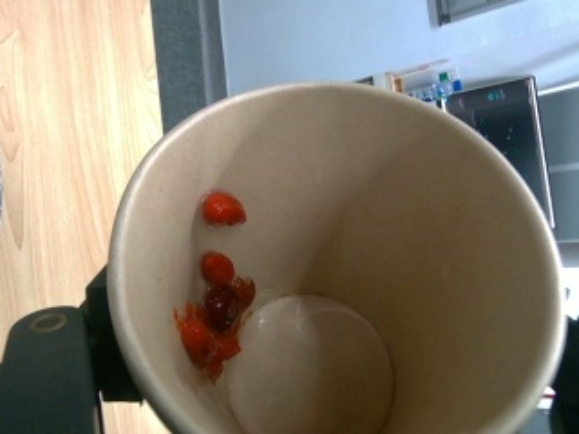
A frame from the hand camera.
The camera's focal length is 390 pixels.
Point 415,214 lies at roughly 10.1 centimetres from the camera.
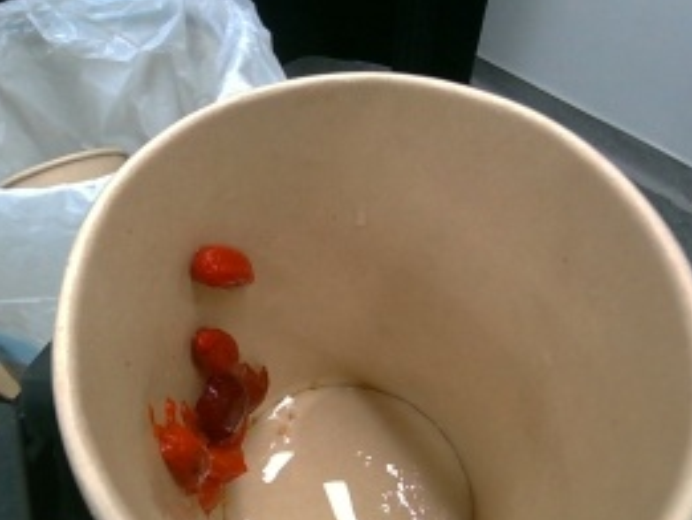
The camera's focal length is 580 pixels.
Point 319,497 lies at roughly 14.3 centimetres from the camera.
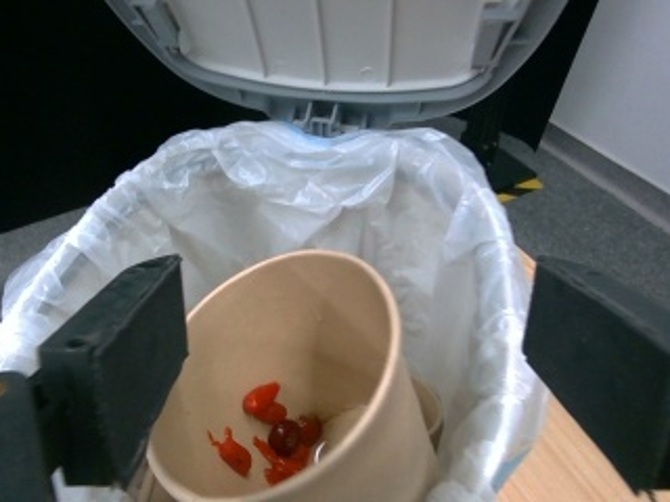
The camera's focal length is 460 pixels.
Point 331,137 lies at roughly 24.5 centimetres from the camera.
